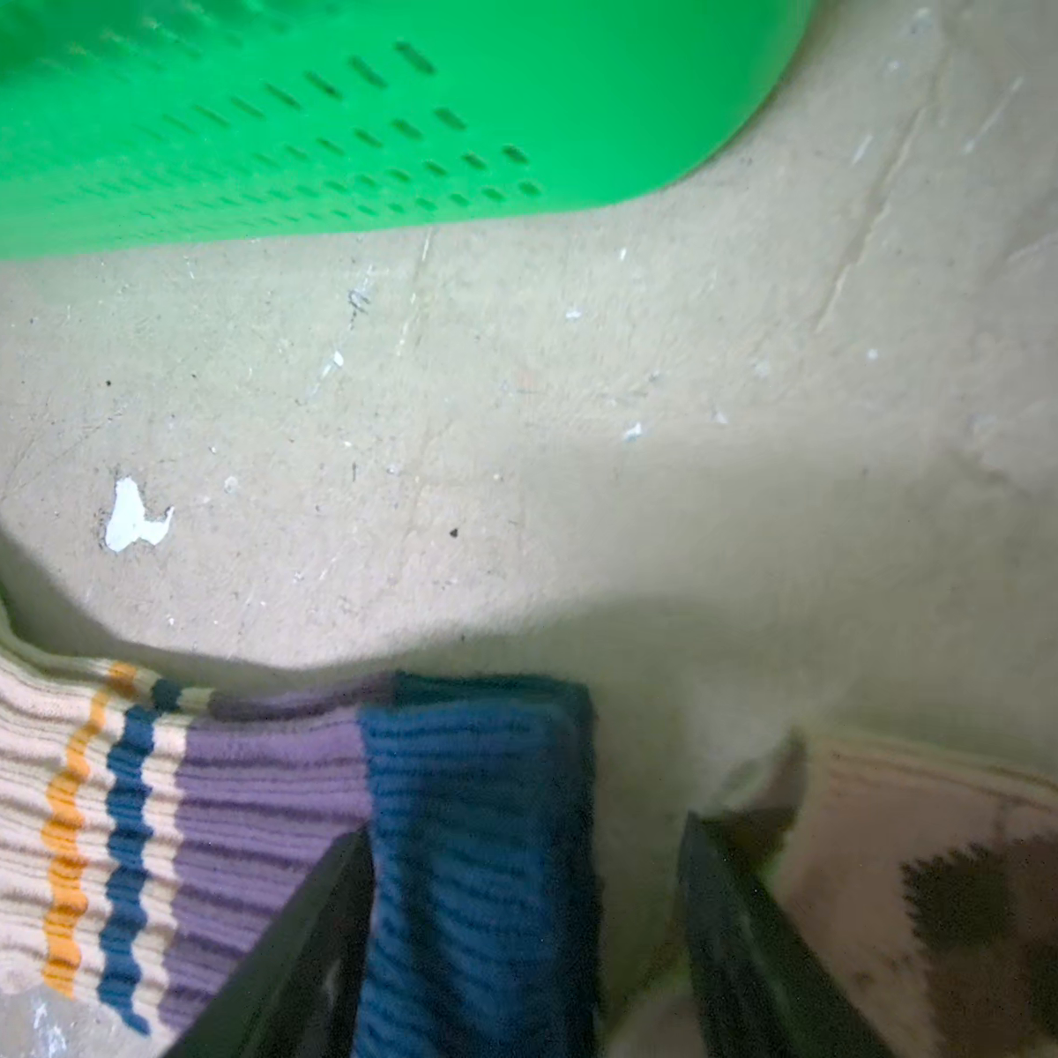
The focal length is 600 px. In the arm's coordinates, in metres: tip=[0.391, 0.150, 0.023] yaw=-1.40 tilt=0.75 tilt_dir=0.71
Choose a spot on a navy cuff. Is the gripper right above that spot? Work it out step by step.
Navy cuff: pixel (473, 826)
Spot straight below the gripper: (529, 861)
Gap right in the picture: about -0.011 m
Gap up in the picture: about 0.004 m
Picture right, in the arm's axes = (cos(yaw), sin(yaw)) = (cos(-1.40), sin(-1.40)) = (0.170, -0.985)
Picture up, in the arm's axes = (-sin(yaw), cos(yaw)) = (0.985, 0.170)
Move = gap right * picture right + gap up * picture up = -0.011 * (0.170, -0.985) + 0.004 * (0.985, 0.170) = (0.002, 0.012) m
Target = tip + move = (0.391, 0.150) + (0.002, 0.012) = (0.393, 0.162) m
Length of the move = sqrt(0.002^2 + 0.012^2) = 0.012 m
Lined up (within 0.02 m)? 0.012 < 0.02, so yes
